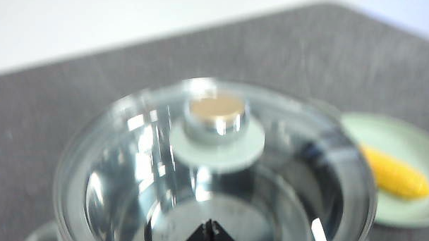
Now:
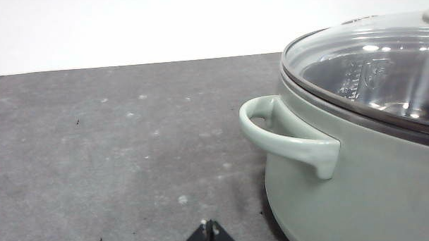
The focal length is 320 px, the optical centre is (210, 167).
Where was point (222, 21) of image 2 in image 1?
[35, 20]
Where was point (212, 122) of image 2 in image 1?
[39, 168]
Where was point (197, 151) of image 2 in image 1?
[25, 214]
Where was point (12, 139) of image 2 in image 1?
out of view
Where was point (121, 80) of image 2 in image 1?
out of view
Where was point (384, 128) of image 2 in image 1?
out of view
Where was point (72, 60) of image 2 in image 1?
out of view
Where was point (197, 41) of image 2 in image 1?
[11, 47]
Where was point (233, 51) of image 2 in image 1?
[58, 49]
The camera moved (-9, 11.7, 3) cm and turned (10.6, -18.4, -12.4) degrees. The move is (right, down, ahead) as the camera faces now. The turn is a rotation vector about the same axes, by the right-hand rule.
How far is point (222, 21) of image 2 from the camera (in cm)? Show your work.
Same point in image 1: (35, 20)
Lens distortion: small
Without the rotation = (35, 20) rotated by (-10.6, 18.4, 12.4) degrees = (182, 79)
Disparity in y = 79 - 21 = 58 px
Pixels from centre = 79 - 167 = -88 px
Depth = (focal length * move down - pixels from centre * move ahead) / disparity = (320 * 11.7 - (-88) * 3) / 58 = (3744 - (-264)) / 58 = 4008 / 58 = 69.1 cm
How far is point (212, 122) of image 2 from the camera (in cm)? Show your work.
Same point in image 1: (39, 168)
Lens distortion: small
Without the rotation = (39, 168) rotated by (-10.6, 18.4, 12.4) degrees = (151, 202)
Disparity in y = 202 - 122 = 80 px
Pixels from centre = 202 - 167 = 35 px
Depth = (focal length * move down - pixels from centre * move ahead) / disparity = (320 * 11.7 - 35 * 3) / 80 = (3744 - 105) / 80 = 3639 / 80 = 45.5 cm
